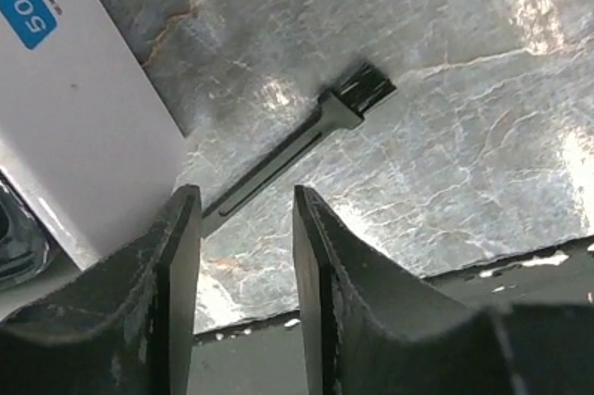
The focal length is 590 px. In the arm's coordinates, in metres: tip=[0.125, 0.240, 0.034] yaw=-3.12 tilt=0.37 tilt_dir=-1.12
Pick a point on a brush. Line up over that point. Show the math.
Brush: at (342, 108)
Where the gripper would land: (262, 143)
Gap right in the image ≈ 0.022 m
Gap up in the image ≈ 0.015 m
Image right, in the arm's axes = (cos(yaw), sin(yaw)) = (cos(-3.12), sin(-3.12)) = (-1.000, -0.022)
Image up, in the arm's axes = (-sin(yaw), cos(yaw)) = (0.022, -1.000)
Move = gap right × image right + gap up × image up = 0.022 × (-1.000, -0.022) + 0.015 × (0.022, -1.000) = (-0.022, -0.015) m
Goal = tip + move = (0.125, 0.240) + (-0.022, -0.015) = (0.103, 0.225) m
Length of the move = √((-0.022)² + (-0.015)²) = 0.027 m
Lined up before moving (within 0.02 m)? 0.027 ≥ 0.02, so no
